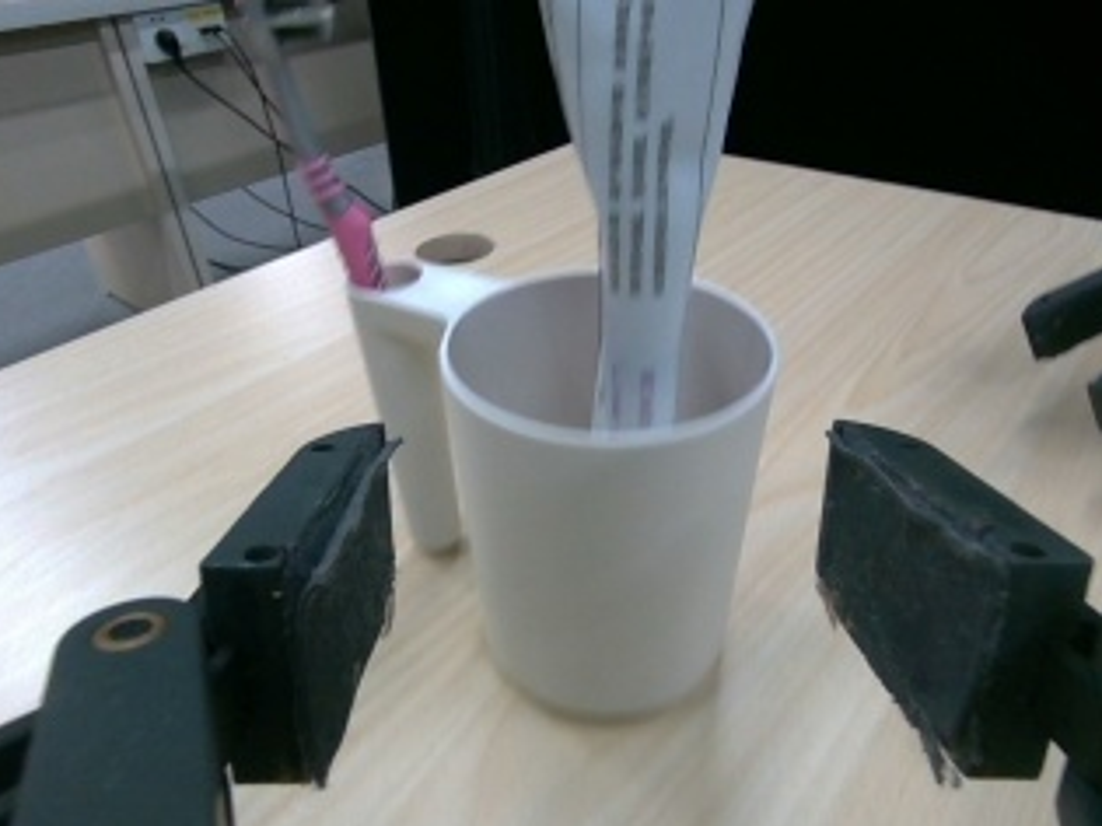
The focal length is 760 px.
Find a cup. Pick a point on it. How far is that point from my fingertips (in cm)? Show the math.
Where the fingertips would meet: at (614, 471), depth: about 11.4 cm
Cup: at (603, 512), depth: about 15.0 cm
Forward = object depth - fingertip depth = 15.0 - 11.4 = 3.6 cm
Right of the fingertips: about 0.1 cm
Down from the fingertips: about 1.1 cm
Total distance = sqrt(forward^2 + right^2 + down^2) = sqrt(3.6^2 + 0.1^2 + 1.1^2) = 3.8 cm
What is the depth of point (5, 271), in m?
2.04
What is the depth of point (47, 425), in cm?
32.9
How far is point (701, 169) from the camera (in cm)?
13.0
